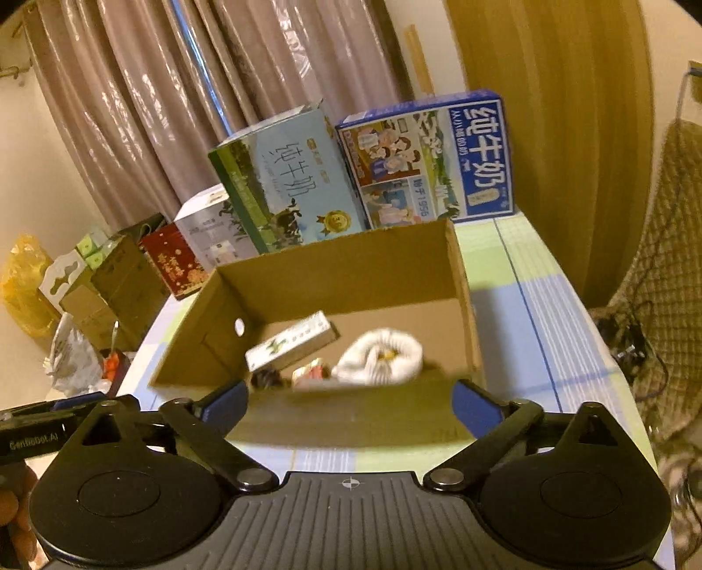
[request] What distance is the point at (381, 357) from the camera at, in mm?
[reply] 339 mm
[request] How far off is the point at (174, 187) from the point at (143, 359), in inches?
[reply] 47.3 in
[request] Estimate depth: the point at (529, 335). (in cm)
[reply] 35.9 cm
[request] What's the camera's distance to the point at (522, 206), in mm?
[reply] 629 mm
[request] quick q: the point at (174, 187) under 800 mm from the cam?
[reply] no
